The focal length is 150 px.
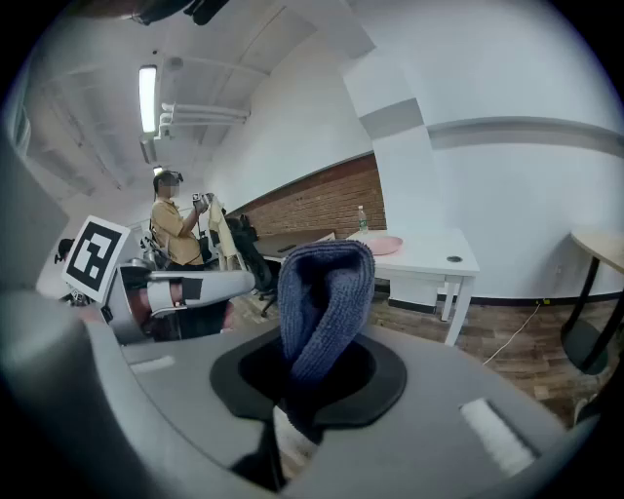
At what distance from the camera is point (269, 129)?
5.581 feet

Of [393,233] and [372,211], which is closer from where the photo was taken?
[393,233]

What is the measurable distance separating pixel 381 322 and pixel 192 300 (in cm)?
144.3

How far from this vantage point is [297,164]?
1603mm

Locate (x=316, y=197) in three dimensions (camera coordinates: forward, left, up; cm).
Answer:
(175.7, -6.9, 56.5)

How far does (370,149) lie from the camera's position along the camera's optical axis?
1.051m

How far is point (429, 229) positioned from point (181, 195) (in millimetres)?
6093

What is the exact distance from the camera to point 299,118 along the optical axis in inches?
53.54

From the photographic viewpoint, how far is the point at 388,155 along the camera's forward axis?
36.88 inches

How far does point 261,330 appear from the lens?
0.255 feet

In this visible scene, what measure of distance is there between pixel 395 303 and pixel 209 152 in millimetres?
4905

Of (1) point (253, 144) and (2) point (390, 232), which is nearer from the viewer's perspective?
(2) point (390, 232)

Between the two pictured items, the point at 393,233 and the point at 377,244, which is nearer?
the point at 377,244

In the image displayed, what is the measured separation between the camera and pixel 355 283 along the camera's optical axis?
66 millimetres

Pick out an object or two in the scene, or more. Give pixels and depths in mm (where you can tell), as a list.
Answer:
- plate [381,244]: 838 mm
- cloth [328,293]
- person [173,229]

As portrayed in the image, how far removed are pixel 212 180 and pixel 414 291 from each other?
5.394 m

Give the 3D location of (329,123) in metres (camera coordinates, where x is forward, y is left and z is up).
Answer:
(1.181, -0.176, 1.157)

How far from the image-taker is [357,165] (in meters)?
1.302
